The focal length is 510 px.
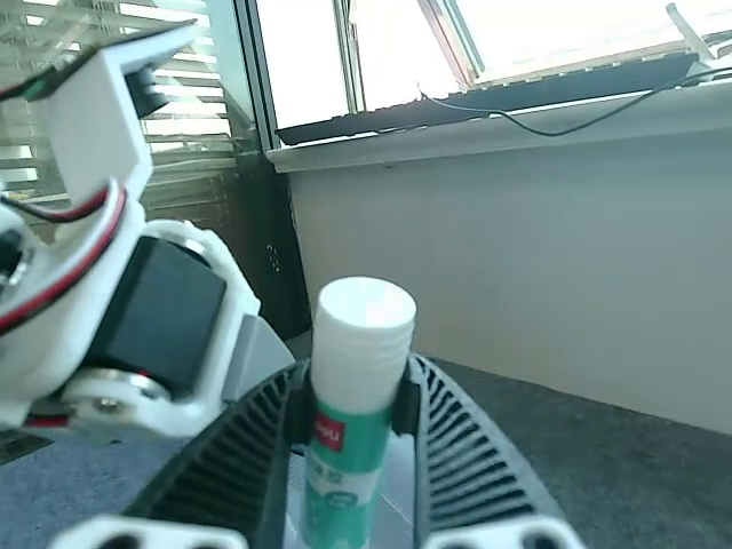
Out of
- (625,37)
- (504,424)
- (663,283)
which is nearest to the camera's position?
(663,283)

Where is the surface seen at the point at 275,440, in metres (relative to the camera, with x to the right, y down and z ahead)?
(-0.019, 0.031, 0.097)

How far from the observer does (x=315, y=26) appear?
2.037 ft

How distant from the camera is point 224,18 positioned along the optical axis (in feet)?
1.911

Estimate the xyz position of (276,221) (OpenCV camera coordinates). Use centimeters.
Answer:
(-13.2, -6.9, 66.4)

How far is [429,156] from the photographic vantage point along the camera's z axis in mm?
444

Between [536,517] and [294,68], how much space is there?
0.618 m

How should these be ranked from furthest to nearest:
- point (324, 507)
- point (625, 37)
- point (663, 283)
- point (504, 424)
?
1. point (625, 37)
2. point (504, 424)
3. point (663, 283)
4. point (324, 507)

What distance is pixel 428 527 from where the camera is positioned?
7.7 centimetres

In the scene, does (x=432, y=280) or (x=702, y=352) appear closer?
(x=702, y=352)

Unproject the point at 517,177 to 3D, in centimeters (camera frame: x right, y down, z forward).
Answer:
(12.3, -8.6, 45.8)

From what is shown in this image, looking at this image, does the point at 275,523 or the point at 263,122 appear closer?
the point at 275,523

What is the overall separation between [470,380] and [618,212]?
247 mm

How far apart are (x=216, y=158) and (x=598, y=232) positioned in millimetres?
424

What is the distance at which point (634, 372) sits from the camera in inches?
17.96

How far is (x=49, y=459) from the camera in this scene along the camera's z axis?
56.3cm

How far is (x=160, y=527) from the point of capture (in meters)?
0.072

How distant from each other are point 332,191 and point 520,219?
251mm

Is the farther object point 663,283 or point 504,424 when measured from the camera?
point 504,424

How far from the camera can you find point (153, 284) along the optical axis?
0.117m

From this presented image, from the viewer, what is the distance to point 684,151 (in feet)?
1.184

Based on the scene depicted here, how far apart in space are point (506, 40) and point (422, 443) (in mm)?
647

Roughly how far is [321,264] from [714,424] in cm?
47.2
